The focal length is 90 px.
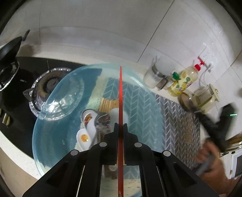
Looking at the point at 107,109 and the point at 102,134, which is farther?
the point at 107,109

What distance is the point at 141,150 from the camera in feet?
0.232

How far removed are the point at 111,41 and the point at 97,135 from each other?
0.387m

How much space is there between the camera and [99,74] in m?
0.363

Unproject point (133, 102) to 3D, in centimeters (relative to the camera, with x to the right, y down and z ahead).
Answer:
(5.0, 0.0, 35.9)

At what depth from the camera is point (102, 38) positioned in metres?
0.349

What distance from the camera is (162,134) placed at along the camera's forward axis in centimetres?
32.6

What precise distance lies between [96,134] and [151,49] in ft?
1.361

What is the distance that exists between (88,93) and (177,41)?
17.49 inches

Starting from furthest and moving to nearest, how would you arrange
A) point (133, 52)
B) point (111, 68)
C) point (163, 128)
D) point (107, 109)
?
point (133, 52), point (163, 128), point (107, 109), point (111, 68)

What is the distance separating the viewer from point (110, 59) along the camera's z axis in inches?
16.91

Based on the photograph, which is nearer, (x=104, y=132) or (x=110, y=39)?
(x=104, y=132)

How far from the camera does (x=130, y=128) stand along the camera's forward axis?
0.300 m

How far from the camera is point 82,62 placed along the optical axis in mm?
388

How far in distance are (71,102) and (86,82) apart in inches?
3.75

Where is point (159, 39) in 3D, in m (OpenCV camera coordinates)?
(0.175, -0.276, 0.319)

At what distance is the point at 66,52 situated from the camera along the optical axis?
0.386m
